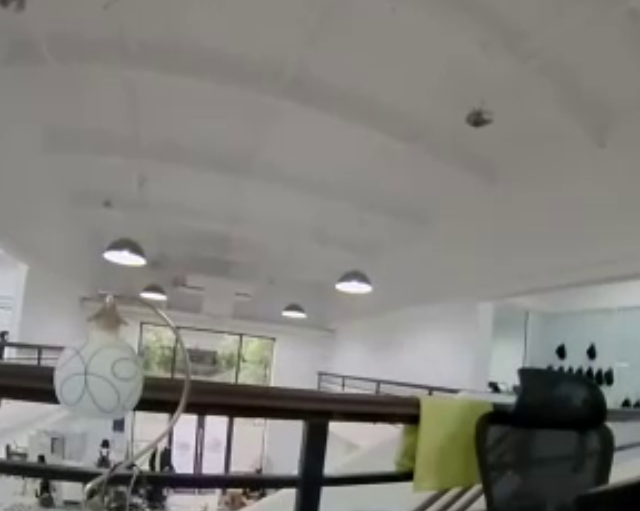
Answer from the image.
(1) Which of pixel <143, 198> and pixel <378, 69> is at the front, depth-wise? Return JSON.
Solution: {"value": "pixel <378, 69>"}
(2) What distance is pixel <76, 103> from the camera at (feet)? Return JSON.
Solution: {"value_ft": 9.9}
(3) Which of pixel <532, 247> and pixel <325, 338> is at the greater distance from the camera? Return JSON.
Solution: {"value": "pixel <325, 338>"}
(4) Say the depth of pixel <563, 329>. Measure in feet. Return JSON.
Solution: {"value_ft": 14.3}
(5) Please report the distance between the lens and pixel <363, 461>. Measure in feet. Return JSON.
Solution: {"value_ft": 7.0}
